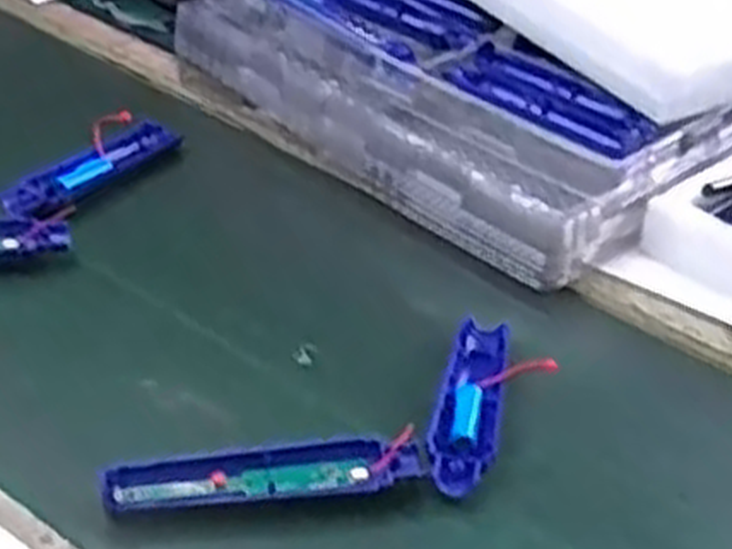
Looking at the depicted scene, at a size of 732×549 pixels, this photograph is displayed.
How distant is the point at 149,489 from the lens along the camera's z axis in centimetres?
66.0

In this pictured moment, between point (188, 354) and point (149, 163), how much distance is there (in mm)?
259

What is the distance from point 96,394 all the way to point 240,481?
0.116 metres

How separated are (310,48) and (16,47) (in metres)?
0.295

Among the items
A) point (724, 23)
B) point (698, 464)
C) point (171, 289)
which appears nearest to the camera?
point (698, 464)

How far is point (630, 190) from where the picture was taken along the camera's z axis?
2.904 ft

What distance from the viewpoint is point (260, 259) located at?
2.822 feet

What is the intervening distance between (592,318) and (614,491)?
187mm

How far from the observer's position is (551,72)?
40.50 inches

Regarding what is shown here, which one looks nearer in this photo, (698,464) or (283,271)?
(698,464)

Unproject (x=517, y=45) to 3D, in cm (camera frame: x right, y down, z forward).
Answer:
(13.0, -19.5, 105.7)

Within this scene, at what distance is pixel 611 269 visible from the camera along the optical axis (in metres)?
0.910

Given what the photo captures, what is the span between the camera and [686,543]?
2.222ft

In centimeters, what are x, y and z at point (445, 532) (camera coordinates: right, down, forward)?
(4.4, 14.2, 66.0)

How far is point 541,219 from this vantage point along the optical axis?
0.866 m

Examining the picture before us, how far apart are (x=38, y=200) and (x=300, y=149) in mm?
220

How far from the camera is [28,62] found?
116.3 centimetres

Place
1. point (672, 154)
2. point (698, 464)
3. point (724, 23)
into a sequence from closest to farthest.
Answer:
1. point (698, 464)
2. point (672, 154)
3. point (724, 23)

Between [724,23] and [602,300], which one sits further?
[724,23]

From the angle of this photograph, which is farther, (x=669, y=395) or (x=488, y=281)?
(x=488, y=281)

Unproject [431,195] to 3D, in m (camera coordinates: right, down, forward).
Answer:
(0.049, -0.058, 0.912)

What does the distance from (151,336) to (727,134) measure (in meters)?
0.490

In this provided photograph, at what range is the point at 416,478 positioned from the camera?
2.212 feet
